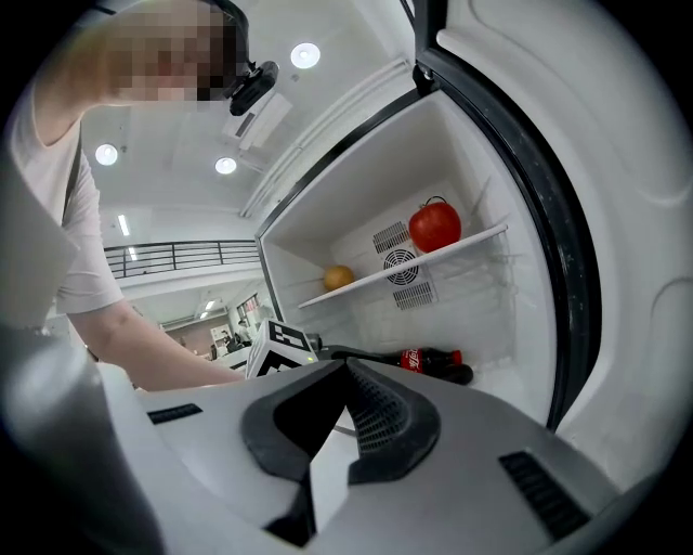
**Any red fruit in view? Return a boolean.**
true

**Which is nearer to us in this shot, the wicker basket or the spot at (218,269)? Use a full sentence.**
I don't see any wicker basket in this image.

**Quick check: how far is the spot at (282,182) from the spot at (292,147)? Reply in plain English.**
Straight-line distance, the spot at (282,182) to the spot at (292,147): 1.07 m.

